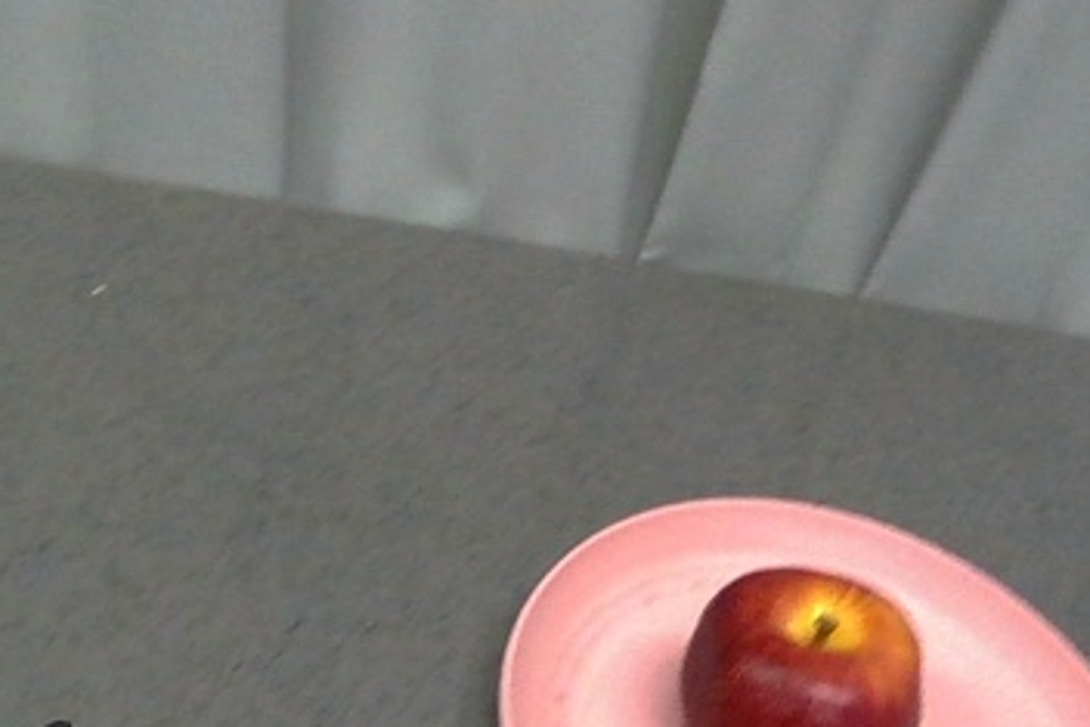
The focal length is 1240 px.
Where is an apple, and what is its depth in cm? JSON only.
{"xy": [800, 669], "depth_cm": 37.3}
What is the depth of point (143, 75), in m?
0.645
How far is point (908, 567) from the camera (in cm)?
49.0
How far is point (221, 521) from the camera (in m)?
0.496
